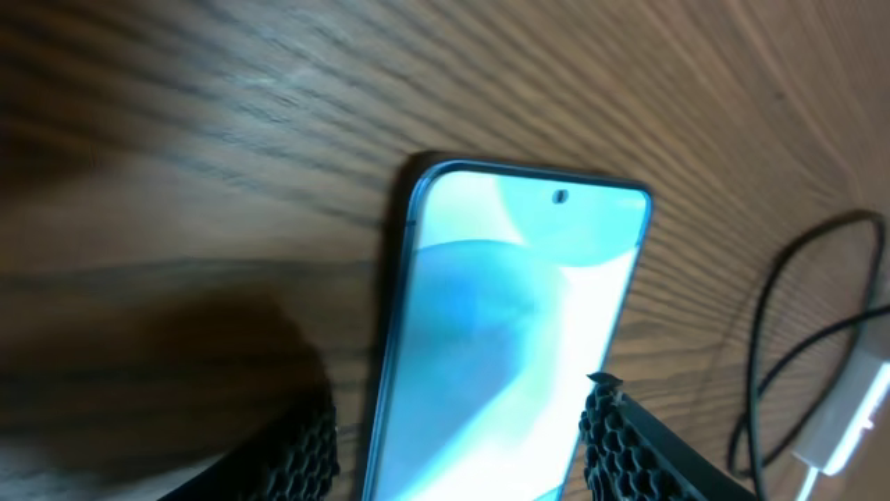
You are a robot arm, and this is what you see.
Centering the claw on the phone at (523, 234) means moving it 18 mm to the right and 31 mm up.
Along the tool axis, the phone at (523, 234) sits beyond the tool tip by 21 mm.
